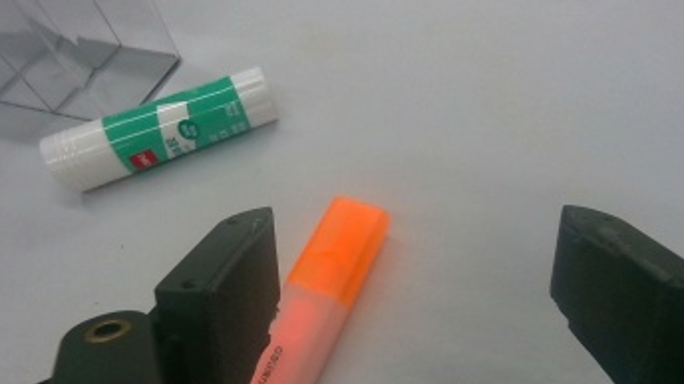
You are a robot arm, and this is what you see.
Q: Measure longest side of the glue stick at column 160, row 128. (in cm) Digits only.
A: 9.5
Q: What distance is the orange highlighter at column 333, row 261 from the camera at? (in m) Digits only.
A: 0.150
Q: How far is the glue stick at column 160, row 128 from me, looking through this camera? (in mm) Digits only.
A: 183
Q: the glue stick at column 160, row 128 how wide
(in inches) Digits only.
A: 0.9
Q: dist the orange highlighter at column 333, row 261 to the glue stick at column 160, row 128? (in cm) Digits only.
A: 10.1
